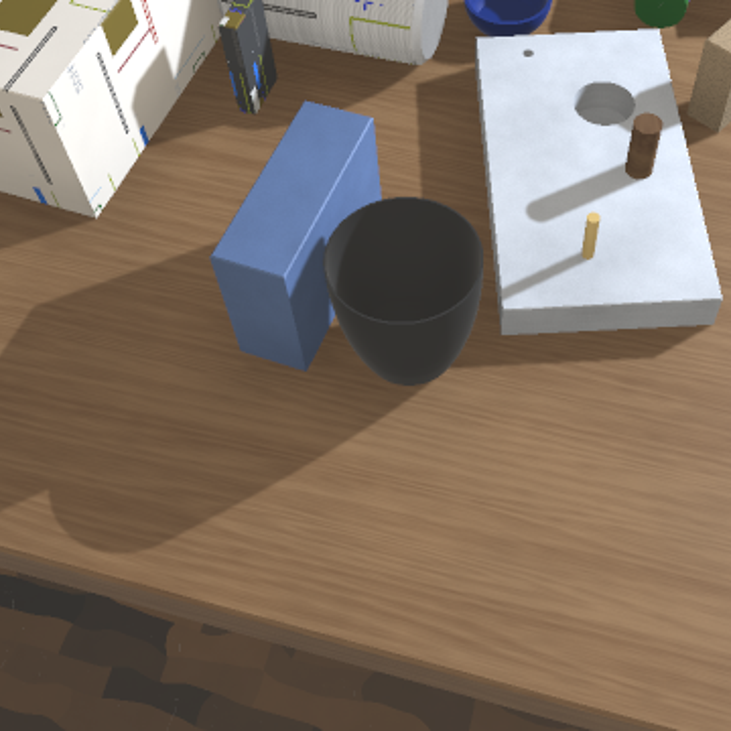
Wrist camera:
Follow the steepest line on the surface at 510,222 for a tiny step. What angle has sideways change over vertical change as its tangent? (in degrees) 90
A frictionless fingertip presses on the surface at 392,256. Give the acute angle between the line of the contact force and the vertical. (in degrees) 80
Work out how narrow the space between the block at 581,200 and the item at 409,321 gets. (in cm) 1.5
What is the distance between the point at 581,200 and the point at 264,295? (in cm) 17.4
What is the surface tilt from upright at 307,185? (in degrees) 90
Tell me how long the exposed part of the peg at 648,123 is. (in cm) 3.3
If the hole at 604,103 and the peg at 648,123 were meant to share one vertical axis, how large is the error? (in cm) 5.0
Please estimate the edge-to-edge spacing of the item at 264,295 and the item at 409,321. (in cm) 0.7
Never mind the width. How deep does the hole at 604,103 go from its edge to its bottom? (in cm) 1.9
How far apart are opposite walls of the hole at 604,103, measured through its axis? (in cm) 3.3
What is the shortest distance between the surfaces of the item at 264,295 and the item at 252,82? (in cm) 7.9
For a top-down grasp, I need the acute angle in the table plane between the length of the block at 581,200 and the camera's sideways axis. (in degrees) 89
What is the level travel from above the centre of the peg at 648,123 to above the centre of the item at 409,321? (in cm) 15.0
